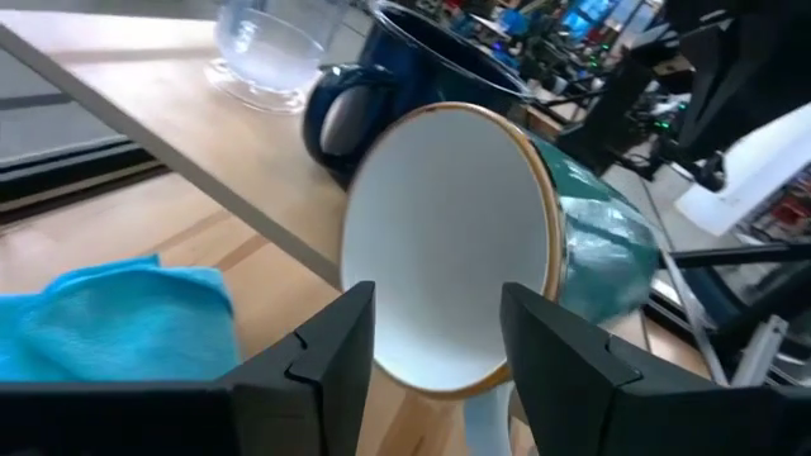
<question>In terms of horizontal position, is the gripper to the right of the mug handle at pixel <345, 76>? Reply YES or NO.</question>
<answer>YES</answer>
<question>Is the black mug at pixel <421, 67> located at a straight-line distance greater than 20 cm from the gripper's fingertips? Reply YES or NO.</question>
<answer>NO</answer>
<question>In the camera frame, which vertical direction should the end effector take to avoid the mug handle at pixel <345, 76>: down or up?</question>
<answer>down</answer>
